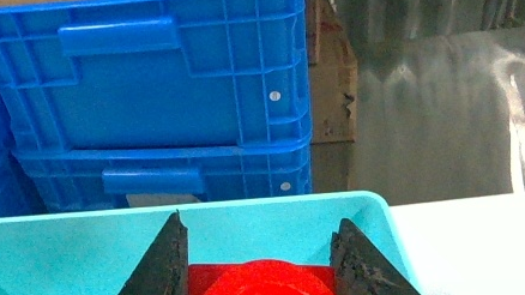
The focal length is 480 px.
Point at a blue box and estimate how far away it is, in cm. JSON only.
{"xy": [185, 68], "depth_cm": 43.2}
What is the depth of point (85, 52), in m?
0.419
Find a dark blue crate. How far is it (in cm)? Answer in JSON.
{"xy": [91, 178], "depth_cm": 51.0}
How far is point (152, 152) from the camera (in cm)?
48.2
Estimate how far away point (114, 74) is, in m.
0.444
